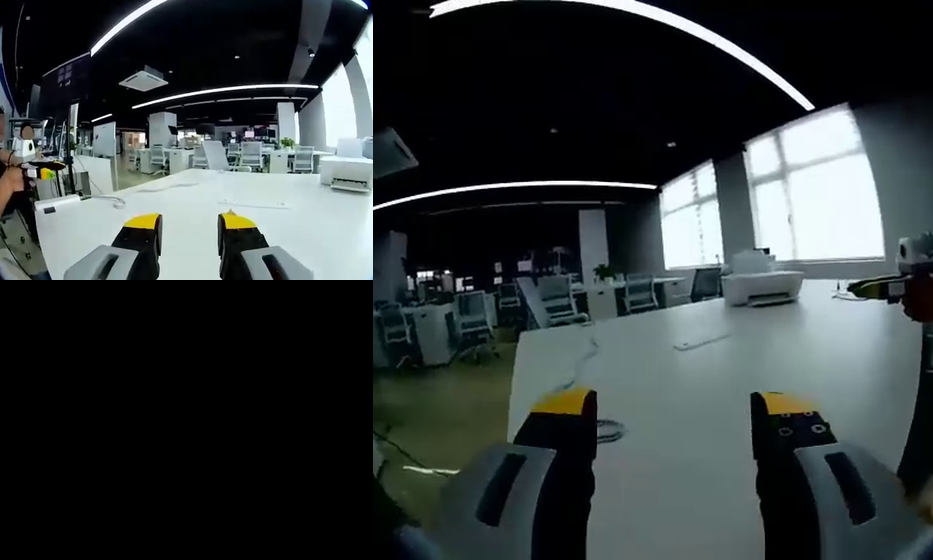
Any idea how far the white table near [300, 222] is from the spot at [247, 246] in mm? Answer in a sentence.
They're about 414mm apart.
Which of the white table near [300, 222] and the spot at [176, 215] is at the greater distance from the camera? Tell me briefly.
Farther: the spot at [176, 215]
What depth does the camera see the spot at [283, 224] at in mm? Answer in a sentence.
Its depth is about 291mm.
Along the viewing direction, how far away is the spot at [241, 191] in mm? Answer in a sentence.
The spot at [241, 191] sits about 617mm away.
